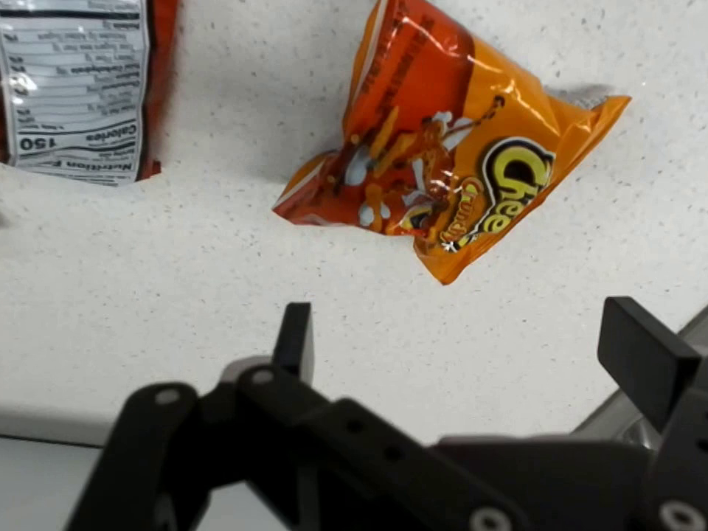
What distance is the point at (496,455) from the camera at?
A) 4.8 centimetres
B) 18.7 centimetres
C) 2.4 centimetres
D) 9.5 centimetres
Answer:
D) 9.5 centimetres
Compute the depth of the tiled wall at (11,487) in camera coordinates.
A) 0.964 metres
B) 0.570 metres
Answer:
B) 0.570 metres
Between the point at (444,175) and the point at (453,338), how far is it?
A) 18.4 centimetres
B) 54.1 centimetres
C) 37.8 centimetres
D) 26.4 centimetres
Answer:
A) 18.4 centimetres
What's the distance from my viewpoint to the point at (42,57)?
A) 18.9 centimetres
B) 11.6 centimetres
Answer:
A) 18.9 centimetres
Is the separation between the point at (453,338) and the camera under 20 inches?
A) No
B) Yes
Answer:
B) Yes
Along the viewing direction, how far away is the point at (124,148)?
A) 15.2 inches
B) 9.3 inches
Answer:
B) 9.3 inches
